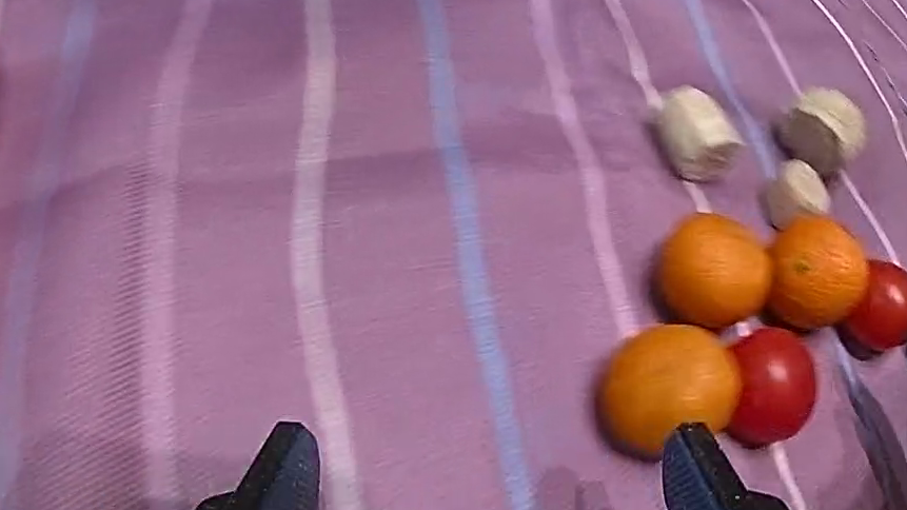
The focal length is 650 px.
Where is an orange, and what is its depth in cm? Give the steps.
Location: (667, 374)
Opposite edges: (600, 415), (733, 358)
Size in pixels = √((733 - 600)² + (415 - 358)²) = 145 px
Physical size ≈ 3.7 cm
Distance = focal length × physical size / size in pixels = 650 × 3.7 / 145 = 16.6 cm
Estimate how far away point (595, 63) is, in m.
0.233
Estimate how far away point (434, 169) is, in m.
0.194
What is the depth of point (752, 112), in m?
0.251
